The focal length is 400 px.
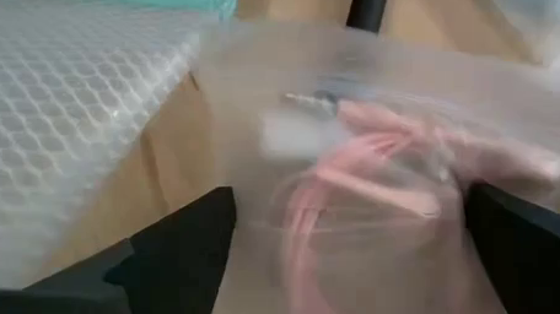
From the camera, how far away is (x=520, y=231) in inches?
3.17

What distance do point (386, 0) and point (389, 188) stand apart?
0.184 feet

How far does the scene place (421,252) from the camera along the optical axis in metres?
0.10

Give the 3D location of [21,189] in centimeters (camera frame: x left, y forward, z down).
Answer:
(7.2, 11.8, 0.9)

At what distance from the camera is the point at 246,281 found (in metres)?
0.11

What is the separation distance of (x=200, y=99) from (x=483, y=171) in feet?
0.27

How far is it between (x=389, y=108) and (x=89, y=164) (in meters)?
0.09

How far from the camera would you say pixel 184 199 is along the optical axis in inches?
4.49

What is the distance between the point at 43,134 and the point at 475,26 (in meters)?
0.13

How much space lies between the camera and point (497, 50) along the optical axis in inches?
4.25

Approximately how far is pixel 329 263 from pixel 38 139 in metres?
0.09

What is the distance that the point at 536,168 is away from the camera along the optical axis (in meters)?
0.10

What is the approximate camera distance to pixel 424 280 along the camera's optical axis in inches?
4.05

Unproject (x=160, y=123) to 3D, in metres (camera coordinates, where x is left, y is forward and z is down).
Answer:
(0.034, 0.118, -0.010)

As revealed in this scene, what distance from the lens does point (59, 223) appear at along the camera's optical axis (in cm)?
12.1

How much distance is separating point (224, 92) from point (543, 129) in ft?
0.30

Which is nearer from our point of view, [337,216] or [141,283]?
[141,283]

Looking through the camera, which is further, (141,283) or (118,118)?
(118,118)

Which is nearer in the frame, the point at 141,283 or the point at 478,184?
the point at 141,283

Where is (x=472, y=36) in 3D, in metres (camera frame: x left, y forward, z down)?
(-0.055, 0.108, -0.035)

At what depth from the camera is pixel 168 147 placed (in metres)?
0.12
